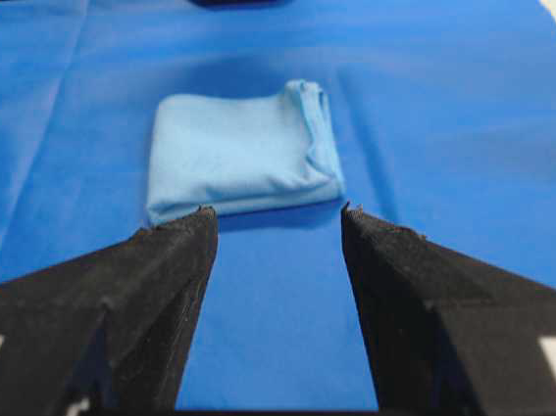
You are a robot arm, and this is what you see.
Operator: Is the separation between the surface at column 84, row 159 and the camera under 0.23 m? Return JSON.
Robot: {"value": false}
Operator: Is the surface at column 134, row 156 or the surface at column 57, row 396 the nearer one? Return JSON.
Robot: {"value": "surface at column 57, row 396"}
Operator: Less than 0.2 m from the camera: is that where the surface at column 134, row 389 is? Return JSON.
Robot: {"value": true}
Operator: Pick the farther one: the surface at column 411, row 35 or the surface at column 67, row 167. Return JSON.
Robot: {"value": "surface at column 411, row 35"}
Operator: How far are the surface at column 347, row 296 and the surface at column 134, row 156 from each other? I need it in metres. Return JSON.
Robot: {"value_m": 0.234}
